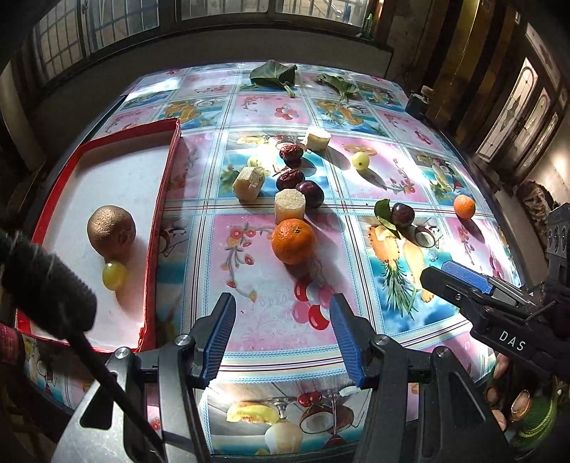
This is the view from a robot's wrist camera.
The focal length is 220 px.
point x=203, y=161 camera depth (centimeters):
24.5
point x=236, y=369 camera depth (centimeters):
13.8
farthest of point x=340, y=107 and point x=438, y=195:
point x=340, y=107
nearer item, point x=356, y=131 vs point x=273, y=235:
point x=273, y=235
